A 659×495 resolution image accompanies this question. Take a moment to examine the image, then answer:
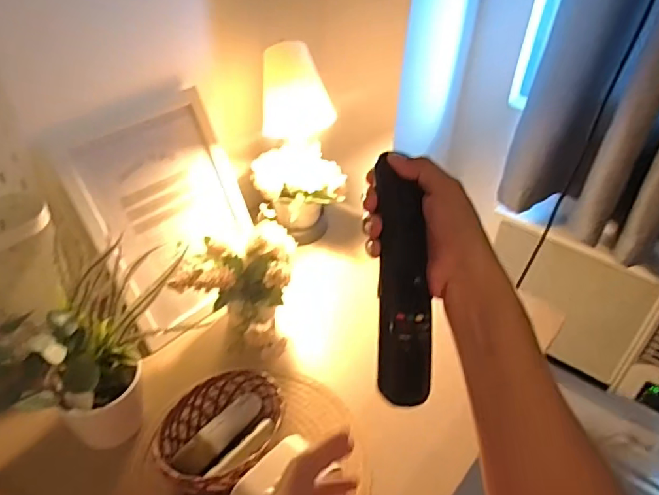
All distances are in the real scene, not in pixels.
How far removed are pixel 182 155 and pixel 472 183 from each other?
67.4cm

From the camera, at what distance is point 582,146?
0.92 metres

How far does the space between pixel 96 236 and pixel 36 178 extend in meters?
0.10

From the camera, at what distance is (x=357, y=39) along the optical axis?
0.90 metres

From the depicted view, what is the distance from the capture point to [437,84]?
104.6 cm

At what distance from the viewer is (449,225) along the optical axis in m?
0.36

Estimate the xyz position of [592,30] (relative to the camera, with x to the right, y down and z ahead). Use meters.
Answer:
(0.426, -0.351, 0.843)

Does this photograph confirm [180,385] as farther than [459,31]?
No

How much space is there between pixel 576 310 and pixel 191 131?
0.86m

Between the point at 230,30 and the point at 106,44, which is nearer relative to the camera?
the point at 106,44

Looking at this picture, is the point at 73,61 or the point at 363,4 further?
the point at 363,4

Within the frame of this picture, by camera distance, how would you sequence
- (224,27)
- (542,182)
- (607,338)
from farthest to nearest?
(607,338)
(542,182)
(224,27)

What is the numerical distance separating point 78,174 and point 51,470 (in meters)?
0.36

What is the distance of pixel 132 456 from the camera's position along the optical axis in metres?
0.64

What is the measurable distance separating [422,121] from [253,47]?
1.220ft

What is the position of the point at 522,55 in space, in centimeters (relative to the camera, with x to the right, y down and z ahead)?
(37.9, -37.7, 102.4)

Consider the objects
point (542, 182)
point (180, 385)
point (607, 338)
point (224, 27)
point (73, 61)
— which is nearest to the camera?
point (73, 61)

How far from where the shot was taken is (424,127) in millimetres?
1069

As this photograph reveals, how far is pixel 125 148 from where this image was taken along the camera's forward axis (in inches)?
27.77

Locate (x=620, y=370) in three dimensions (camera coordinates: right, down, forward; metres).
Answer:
(0.622, 0.263, 1.113)

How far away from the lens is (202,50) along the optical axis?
77.8 cm

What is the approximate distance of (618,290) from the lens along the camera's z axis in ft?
3.40

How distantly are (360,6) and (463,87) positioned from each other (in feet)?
1.11
